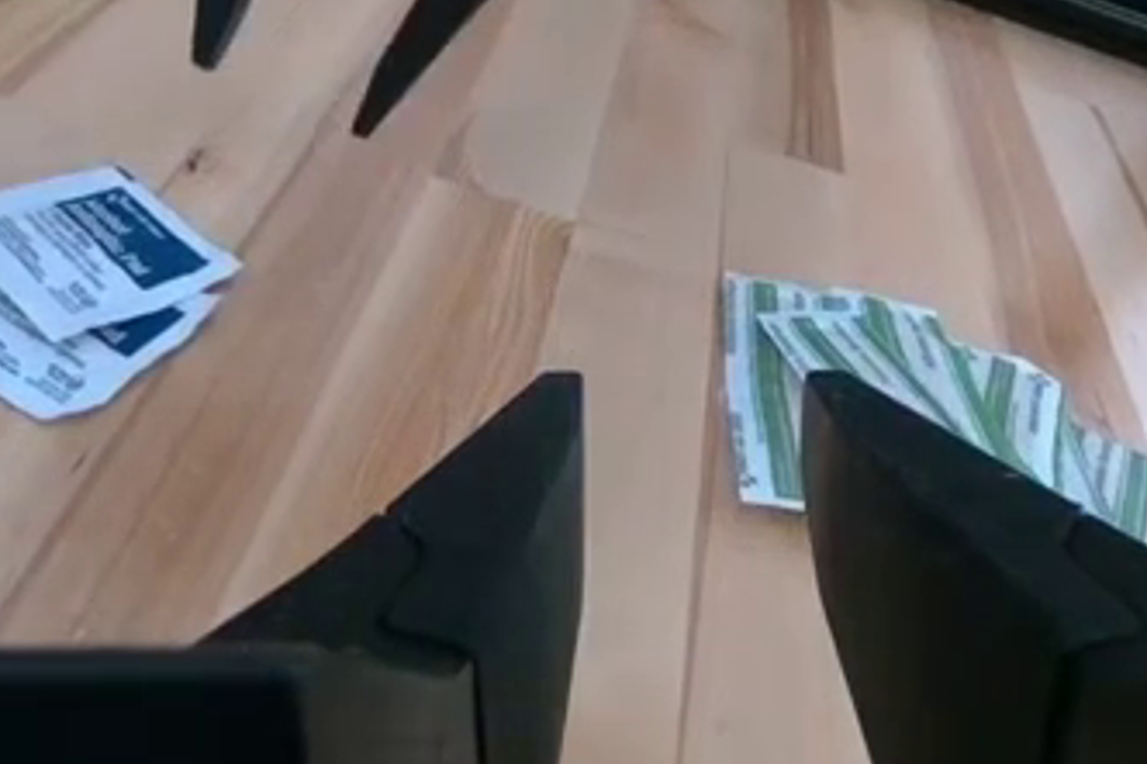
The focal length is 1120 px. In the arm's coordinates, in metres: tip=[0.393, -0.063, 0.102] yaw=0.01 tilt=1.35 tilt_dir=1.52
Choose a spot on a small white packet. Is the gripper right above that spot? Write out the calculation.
Small white packet: pixel (74, 240)
Going straight down, the gripper lands: below the picture
Gap right in the picture ≈ -0.111 m
Gap up in the picture ≈ 0.135 m
Picture right, in the arm's axes = (cos(yaw), sin(yaw)) = (cos(0.01), sin(0.01)) = (1.000, 0.010)
Picture up, in the arm's axes = (-sin(yaw), cos(yaw)) = (-0.010, 1.000)
Move = gap right * picture right + gap up * picture up = -0.111 * (1.000, 0.010) + 0.135 * (-0.010, 1.000) = (-0.112, 0.134) m
New position = tip + move = (0.393, -0.063) + (-0.112, 0.134) = (0.281, 0.071) m
Length of the move = sqrt((-0.112)^2 + 0.134^2) = 0.175 m
Lined up (within 0.02 m)? 0.175 >= 0.02, so no
